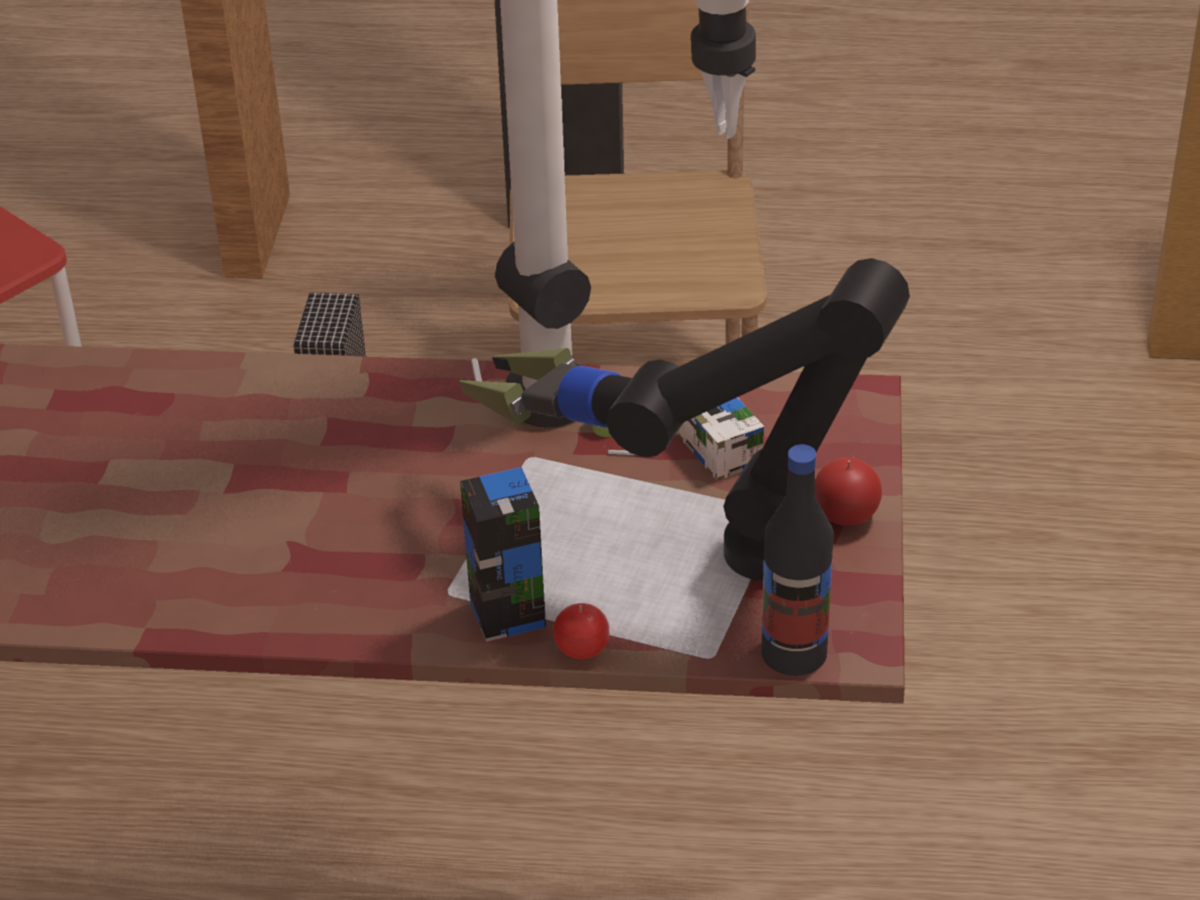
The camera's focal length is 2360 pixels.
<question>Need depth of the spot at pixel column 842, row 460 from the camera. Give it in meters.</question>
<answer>The depth at the spot at pixel column 842, row 460 is 2.86 m.</answer>
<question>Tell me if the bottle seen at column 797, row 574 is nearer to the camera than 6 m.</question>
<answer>yes</answer>
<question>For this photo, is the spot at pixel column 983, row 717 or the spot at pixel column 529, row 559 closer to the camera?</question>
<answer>Looking at the spot at pixel column 983, row 717 and the spot at pixel column 529, row 559, the camera sits closer to the spot at pixel column 529, row 559.</answer>
